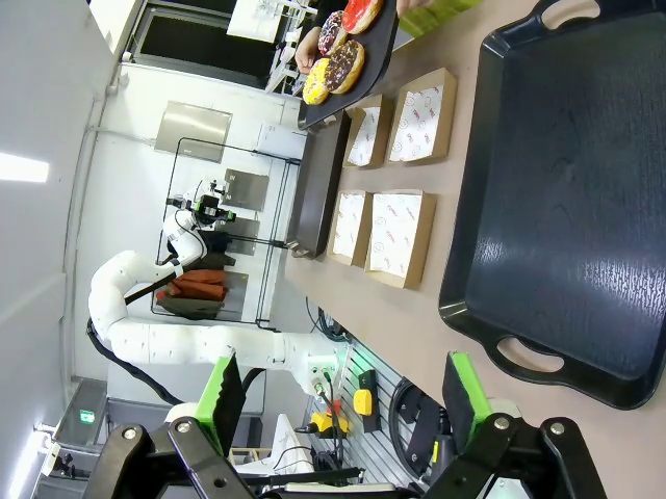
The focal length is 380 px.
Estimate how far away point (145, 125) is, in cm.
350.1
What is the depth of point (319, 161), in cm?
103.3
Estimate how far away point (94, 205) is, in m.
3.403
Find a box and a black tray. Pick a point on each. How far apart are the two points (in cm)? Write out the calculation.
Box: at (410, 259), depth ≈ 53.4 cm
Black tray: at (556, 267), depth ≈ 32.7 cm
Gap across the image ≈ 10.9 cm
Depth gap = 53.4 − 32.7 = 20.7 cm
Straight-line distance = √(gap across the image² + depth gap²) = √(10.9² + 20.7²) = 23.4 cm
